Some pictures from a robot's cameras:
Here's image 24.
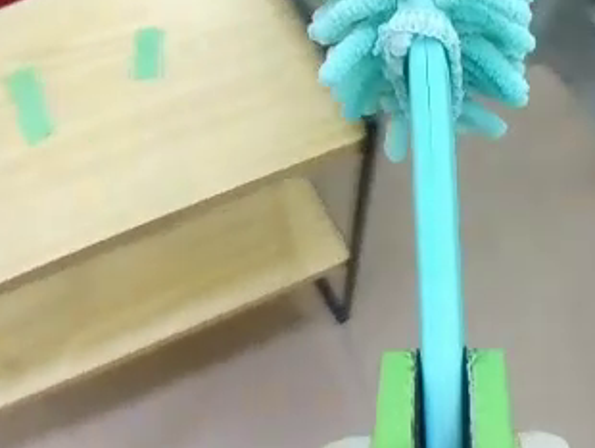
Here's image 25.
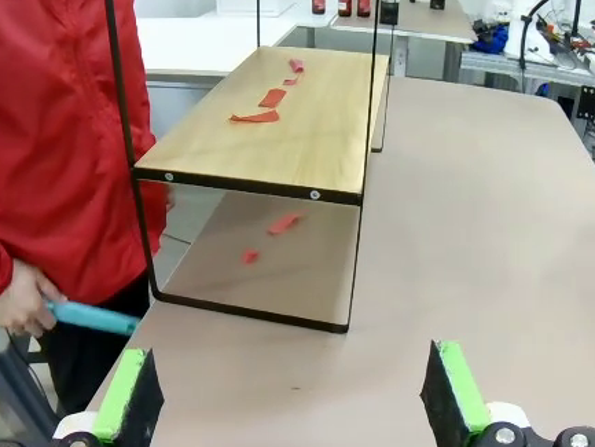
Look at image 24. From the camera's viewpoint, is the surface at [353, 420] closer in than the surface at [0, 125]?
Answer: no
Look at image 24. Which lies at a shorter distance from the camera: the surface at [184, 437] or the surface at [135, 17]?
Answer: the surface at [135, 17]
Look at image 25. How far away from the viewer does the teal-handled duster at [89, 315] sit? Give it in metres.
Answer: around 0.661 metres
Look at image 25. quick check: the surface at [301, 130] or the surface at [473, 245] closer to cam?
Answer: the surface at [301, 130]
